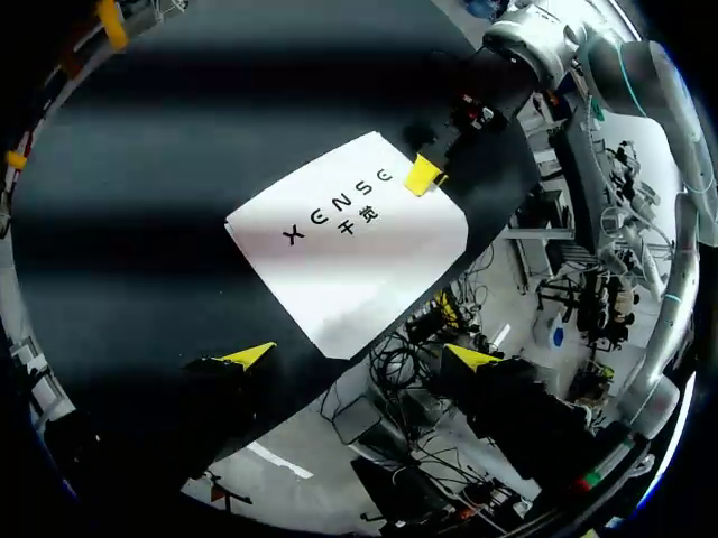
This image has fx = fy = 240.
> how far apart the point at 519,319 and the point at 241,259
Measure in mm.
2242
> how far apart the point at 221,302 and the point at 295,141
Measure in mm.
204
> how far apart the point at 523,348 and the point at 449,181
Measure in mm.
2324
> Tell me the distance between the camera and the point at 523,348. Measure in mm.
1844
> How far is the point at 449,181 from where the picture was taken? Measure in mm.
339
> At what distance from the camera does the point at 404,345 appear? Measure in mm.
1092
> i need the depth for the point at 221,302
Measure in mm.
229
